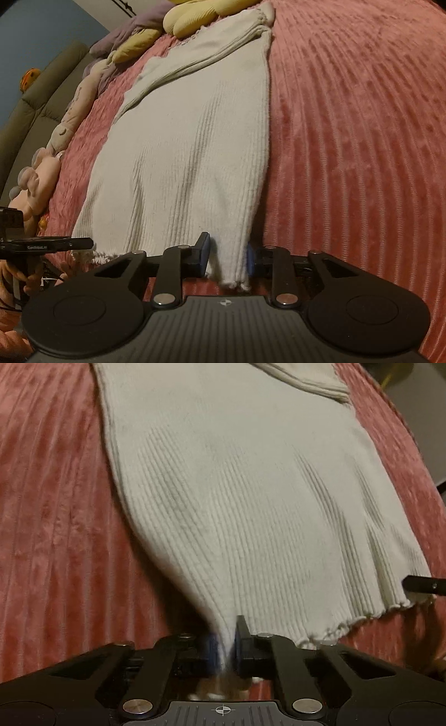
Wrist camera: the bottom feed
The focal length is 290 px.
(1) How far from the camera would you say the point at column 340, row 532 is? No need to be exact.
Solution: 10 inches.
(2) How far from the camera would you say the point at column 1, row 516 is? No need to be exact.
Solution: 5 inches.
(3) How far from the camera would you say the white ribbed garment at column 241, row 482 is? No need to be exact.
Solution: 8 inches.
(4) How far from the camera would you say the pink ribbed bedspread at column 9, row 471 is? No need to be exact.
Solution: 5 inches.
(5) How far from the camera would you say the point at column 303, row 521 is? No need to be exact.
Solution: 8 inches.
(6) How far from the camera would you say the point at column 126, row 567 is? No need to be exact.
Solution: 6 inches.
